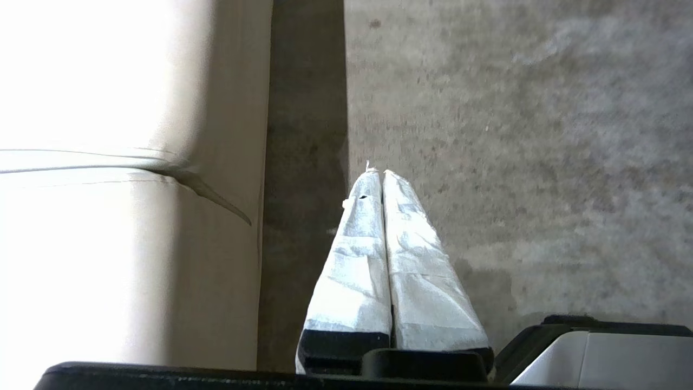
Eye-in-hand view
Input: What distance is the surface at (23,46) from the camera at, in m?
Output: 0.28
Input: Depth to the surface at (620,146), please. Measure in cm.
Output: 69
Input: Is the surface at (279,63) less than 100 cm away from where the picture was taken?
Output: Yes
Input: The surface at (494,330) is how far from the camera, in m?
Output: 0.61
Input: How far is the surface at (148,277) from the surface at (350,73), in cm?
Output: 62
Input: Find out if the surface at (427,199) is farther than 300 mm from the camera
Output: Yes
